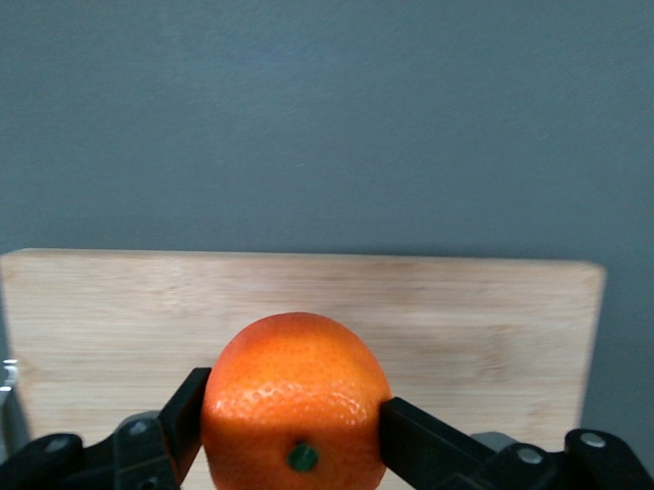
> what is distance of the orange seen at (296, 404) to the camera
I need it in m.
About 0.124 m from the camera.
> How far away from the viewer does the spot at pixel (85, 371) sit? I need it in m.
Estimated at 0.223 m.
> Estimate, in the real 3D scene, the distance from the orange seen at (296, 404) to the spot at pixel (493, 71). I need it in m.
Just about 0.194 m.
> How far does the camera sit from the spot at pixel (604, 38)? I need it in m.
The depth is 0.209 m.
